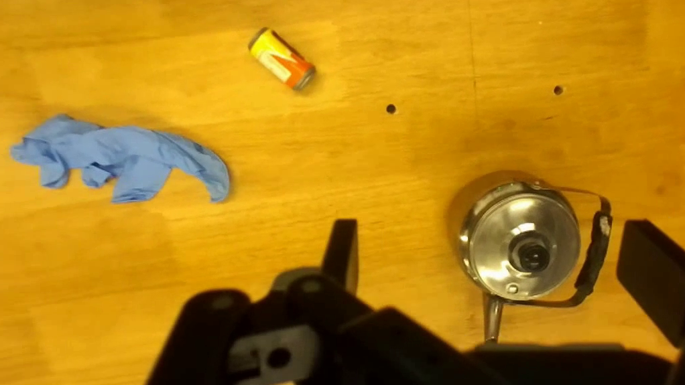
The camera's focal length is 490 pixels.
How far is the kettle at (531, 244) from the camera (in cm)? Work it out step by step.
True size: about 14.1 cm
Edge pixels: (462, 268), (611, 217)
Apparent size = sqrt((611 - 462)^2 + (268 - 217)^2) = 157 px
Depth = focal length * true size / apparent size = 490 * 14.1 / 157 = 44.0 cm
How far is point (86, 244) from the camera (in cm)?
46.4
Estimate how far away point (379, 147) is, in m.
0.465
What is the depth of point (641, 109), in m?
0.477
